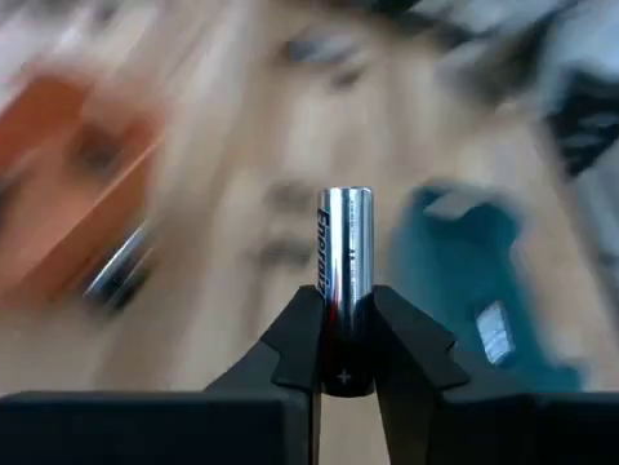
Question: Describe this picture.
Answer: A black gripper holds a shiny battery above a blurry wooden surface with an orange container on the left and a teal one on the right.

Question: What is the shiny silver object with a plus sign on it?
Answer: An Energizer battery

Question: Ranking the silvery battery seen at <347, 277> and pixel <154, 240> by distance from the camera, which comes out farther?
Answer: pixel <154, 240>

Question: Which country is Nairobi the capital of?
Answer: Nairobi is the capital of Kenya.

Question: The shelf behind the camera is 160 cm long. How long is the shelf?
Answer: The shelf is 160 cm long.

